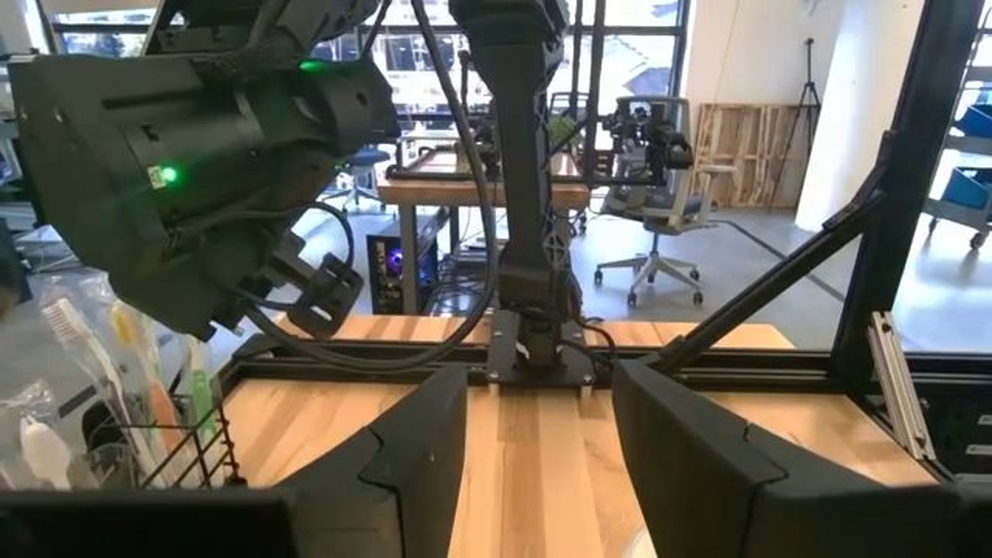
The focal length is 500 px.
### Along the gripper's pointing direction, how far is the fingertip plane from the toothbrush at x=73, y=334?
Roughly 8.7 inches ahead of the tips.

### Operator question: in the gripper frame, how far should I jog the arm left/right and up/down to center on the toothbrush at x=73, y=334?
Move 12.4 inches left and 3.9 inches down.

